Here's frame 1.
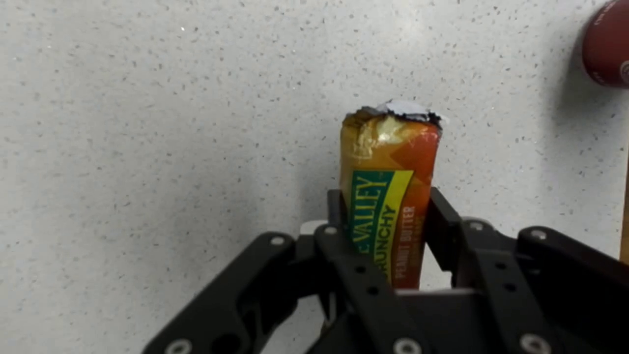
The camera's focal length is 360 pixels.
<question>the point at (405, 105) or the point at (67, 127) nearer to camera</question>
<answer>the point at (405, 105)</answer>
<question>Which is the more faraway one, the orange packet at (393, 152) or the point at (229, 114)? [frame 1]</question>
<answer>the point at (229, 114)</answer>
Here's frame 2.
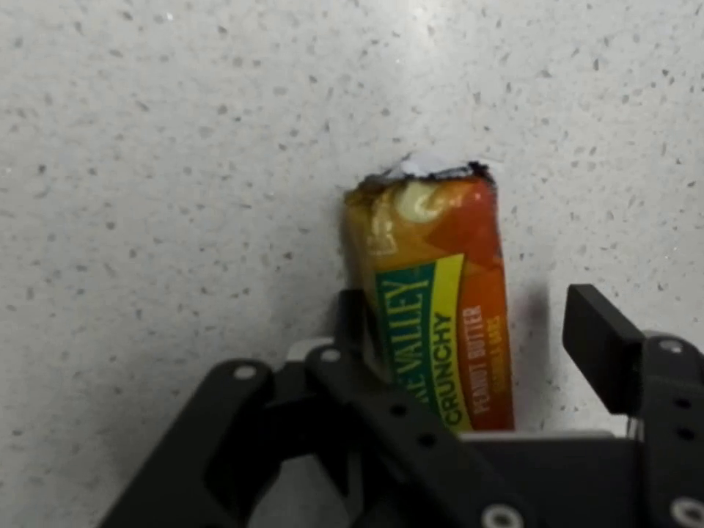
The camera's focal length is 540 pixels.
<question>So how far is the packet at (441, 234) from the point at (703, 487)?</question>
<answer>7.9 cm</answer>
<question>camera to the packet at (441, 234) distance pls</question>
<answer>13.6 cm</answer>
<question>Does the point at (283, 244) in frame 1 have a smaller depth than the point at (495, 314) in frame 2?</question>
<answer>yes</answer>
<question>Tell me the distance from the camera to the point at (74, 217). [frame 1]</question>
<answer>25.2 cm</answer>
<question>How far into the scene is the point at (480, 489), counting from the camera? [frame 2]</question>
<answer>7.3 cm</answer>
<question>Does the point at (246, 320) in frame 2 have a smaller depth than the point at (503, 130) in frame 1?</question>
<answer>yes</answer>
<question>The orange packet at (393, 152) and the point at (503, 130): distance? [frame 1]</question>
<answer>14.8 cm</answer>
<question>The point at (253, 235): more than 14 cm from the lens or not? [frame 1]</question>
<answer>yes</answer>
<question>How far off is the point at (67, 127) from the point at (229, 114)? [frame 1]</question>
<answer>10.5 cm</answer>
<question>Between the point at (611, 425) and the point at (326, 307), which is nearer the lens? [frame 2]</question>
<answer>the point at (326, 307)</answer>
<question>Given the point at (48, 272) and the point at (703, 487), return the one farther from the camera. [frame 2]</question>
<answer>the point at (48, 272)</answer>
